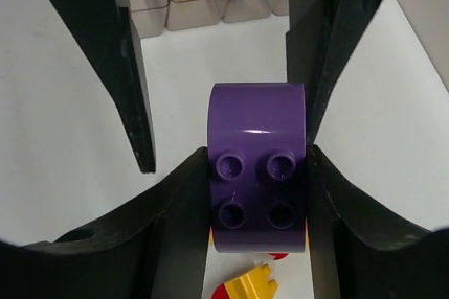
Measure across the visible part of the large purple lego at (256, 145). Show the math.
Real size: about 6.0 cm
Edges: (256, 83), (256, 251)
Size in the image = 251 - 83 = 168 px
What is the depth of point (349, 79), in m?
0.59
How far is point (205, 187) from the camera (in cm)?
12.5
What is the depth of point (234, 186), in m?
0.14
